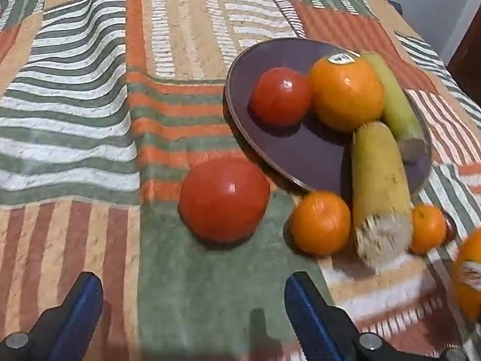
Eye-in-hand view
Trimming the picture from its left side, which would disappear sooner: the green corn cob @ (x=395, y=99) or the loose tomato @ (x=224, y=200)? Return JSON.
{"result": "the loose tomato"}
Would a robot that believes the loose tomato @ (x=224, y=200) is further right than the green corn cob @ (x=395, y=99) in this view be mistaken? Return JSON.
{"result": "yes"}
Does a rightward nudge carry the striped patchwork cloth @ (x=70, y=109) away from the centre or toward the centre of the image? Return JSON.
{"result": "toward the centre"}
